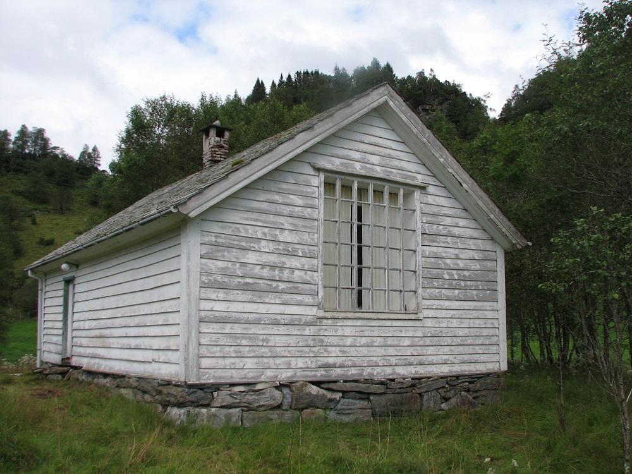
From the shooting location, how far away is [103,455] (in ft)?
20.9

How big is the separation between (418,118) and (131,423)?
665cm

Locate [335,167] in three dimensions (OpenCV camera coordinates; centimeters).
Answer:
(32, -114, 960)

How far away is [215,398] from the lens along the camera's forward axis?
315 inches

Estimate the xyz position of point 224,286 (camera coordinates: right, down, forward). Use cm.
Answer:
(-129, 70, 827)

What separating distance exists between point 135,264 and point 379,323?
13.6 ft

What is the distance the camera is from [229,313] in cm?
826

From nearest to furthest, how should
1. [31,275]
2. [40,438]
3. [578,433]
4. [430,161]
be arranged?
[40,438], [578,433], [430,161], [31,275]

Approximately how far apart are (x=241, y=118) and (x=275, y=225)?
98.3 ft

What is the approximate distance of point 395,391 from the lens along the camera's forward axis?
9555 millimetres

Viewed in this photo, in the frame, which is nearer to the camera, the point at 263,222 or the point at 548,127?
the point at 263,222

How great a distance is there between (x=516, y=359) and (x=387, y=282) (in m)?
9.51

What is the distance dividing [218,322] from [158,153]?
92.8ft

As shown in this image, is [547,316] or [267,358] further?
[547,316]

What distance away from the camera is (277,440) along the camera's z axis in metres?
7.29

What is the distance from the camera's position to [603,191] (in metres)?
12.1

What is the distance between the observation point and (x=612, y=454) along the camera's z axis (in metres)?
7.13

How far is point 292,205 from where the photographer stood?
909cm

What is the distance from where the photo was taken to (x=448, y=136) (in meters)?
31.8

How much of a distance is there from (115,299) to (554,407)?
7.94m

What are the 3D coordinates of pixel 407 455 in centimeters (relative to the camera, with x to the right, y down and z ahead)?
(108, 260, 698)

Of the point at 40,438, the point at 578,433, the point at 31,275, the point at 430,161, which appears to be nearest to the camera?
the point at 40,438
